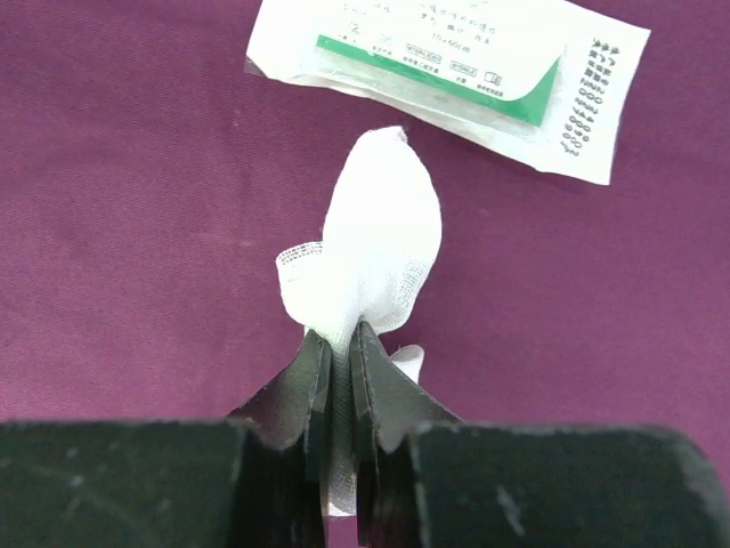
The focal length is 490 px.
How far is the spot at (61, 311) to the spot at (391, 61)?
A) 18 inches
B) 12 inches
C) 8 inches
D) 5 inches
D
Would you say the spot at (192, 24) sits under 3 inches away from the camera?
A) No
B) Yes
A
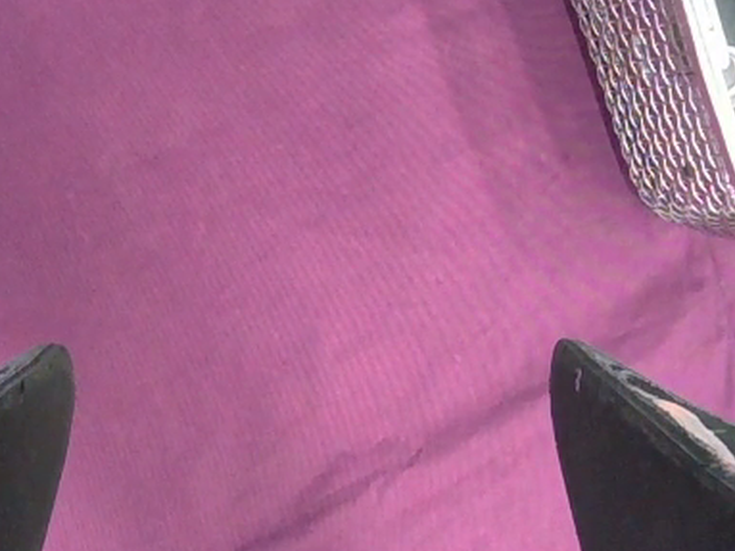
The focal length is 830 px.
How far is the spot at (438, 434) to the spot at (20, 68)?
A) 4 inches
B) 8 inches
B
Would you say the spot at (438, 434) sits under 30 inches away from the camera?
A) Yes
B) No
A
